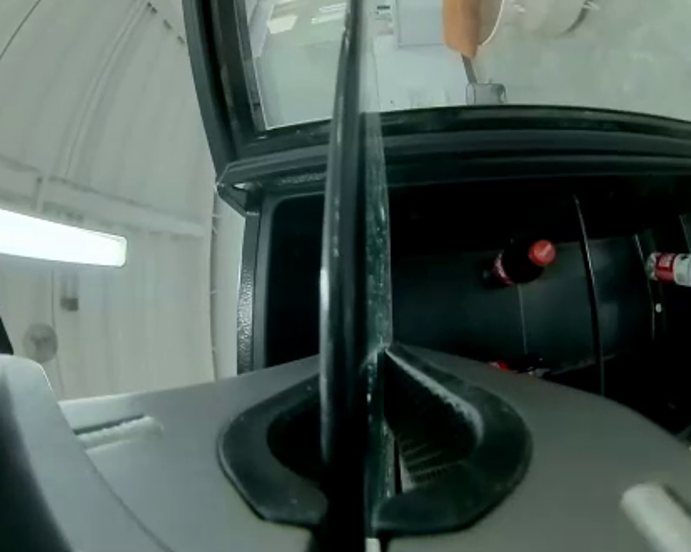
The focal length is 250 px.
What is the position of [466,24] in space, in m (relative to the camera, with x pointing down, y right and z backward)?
(-1.035, 0.479, -0.646)

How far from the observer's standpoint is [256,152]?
19.8 centimetres

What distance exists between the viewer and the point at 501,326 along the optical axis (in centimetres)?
41.6

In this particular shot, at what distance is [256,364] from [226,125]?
0.712 feet

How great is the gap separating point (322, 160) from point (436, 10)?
2826 millimetres

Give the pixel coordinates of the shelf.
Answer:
(351, 187)

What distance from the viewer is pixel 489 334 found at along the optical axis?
42.1 centimetres

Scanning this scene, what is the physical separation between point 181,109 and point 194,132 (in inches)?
10.99

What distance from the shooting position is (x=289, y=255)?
26.8 centimetres

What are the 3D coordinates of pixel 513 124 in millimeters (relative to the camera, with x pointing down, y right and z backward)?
(-112, 126, -142)

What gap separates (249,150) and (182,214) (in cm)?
252.1

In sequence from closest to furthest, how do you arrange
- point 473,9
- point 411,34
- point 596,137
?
point 596,137, point 473,9, point 411,34

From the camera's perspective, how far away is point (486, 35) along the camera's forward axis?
0.648 m

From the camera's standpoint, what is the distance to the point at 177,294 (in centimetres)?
217.1

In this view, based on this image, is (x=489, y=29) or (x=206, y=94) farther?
(x=489, y=29)

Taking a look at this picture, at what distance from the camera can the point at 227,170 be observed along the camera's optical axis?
0.670 feet

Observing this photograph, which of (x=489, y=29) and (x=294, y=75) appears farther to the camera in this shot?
(x=489, y=29)

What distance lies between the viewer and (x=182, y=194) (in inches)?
85.24
